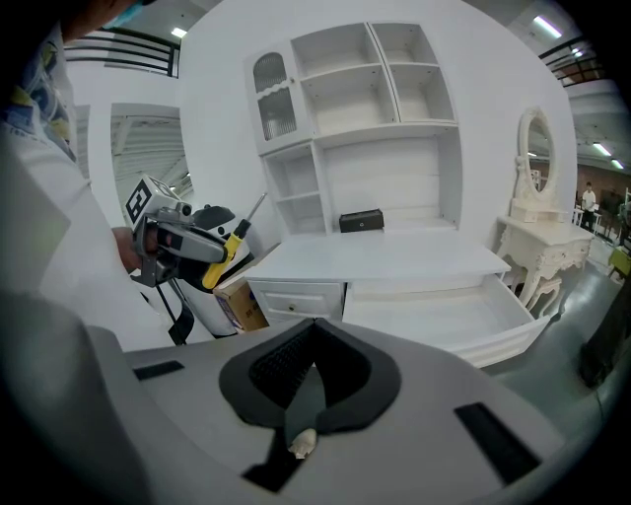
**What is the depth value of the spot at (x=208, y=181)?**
1183 millimeters.

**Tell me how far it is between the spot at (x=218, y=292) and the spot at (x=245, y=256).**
492 millimeters.

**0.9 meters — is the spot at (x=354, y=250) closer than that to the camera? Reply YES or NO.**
YES.

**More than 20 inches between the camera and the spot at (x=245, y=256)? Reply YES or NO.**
YES.

